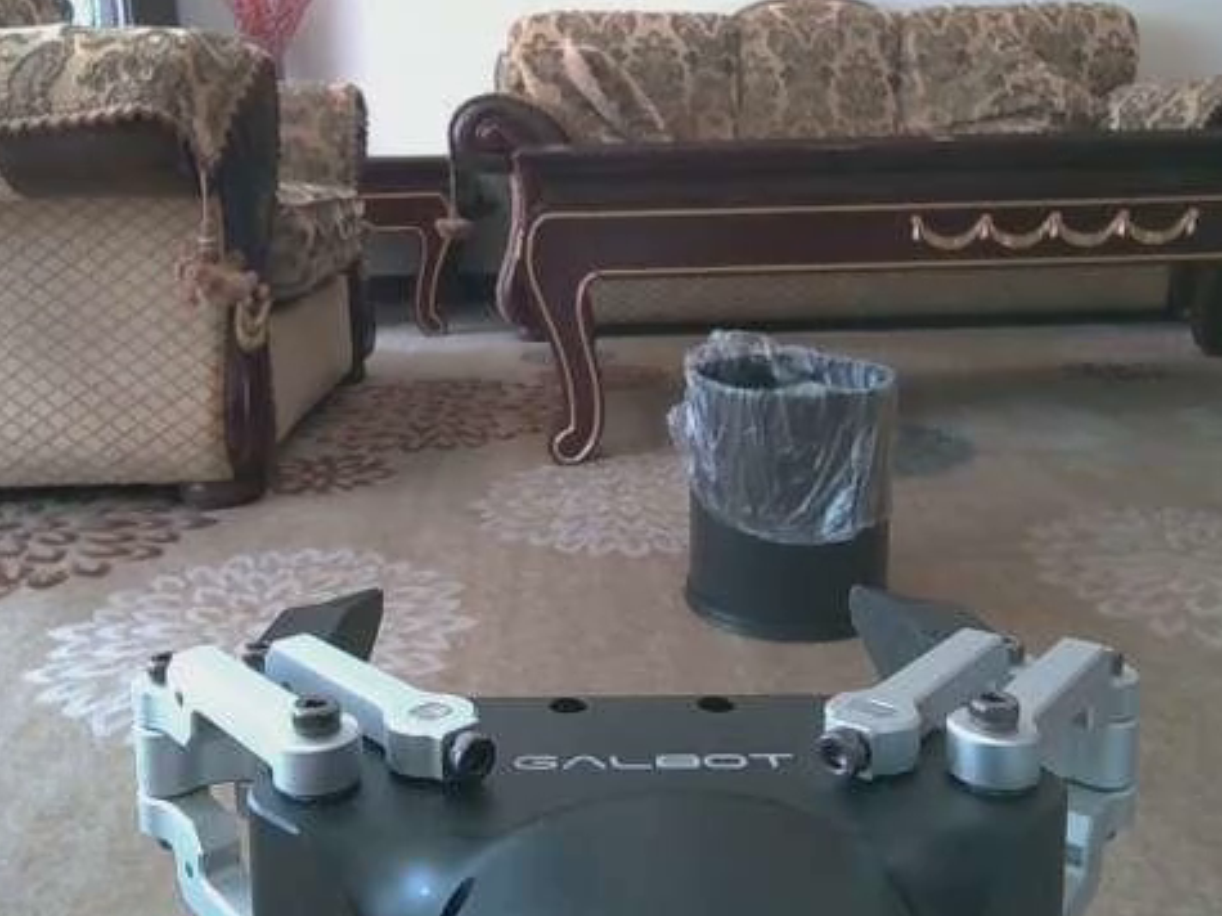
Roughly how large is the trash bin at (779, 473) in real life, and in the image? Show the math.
Actual size ≈ 33.1 cm
Endpoints: (770, 639), (786, 346)
Size in pixels = √((786 − 770)² + (639 − 346)²) = 293 px
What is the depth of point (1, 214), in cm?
133.2
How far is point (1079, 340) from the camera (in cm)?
257.2
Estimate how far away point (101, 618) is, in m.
1.118
